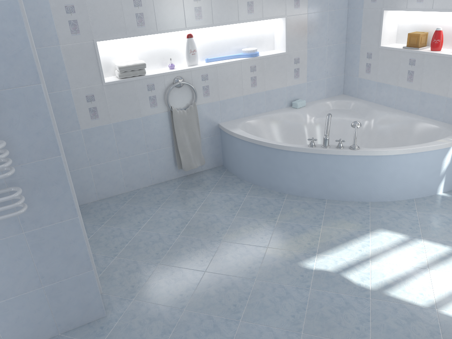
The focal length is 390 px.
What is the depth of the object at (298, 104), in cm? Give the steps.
Opposite edges: (292, 103), (306, 103)
Real size: about 14.4 cm
Size in pixels = 306 - 292 = 14 px
Depth = focal length * real size / size in pixels = 390 * 14.4 / 14 = 401.1 cm
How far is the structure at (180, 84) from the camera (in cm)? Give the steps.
Opposite edges: (180, 77), (170, 110)
Real size: about 31.2 cm
Size in pixels = sqrt((180 - 170)^2 + (110 - 77)^2) = 34 px
Depth = focal length * real size / size in pixels = 390 * 31.2 / 34 = 357.9 cm
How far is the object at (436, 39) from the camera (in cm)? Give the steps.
Opposite edges: (440, 27), (435, 51)
Real size: about 20.4 cm
Size in pixels = sqrt((440 - 435)^2 + (51 - 27)^2) = 25 px
Depth = focal length * real size / size in pixels = 390 * 20.4 / 25 = 318.2 cm
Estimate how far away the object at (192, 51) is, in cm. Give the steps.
Opposite edges: (189, 33), (192, 65)
Real size: about 28.8 cm
Size in pixels = sqrt((192 - 189)^2 + (65 - 33)^2) = 32 px
Depth = focal length * real size / size in pixels = 390 * 28.8 / 32 = 351.0 cm
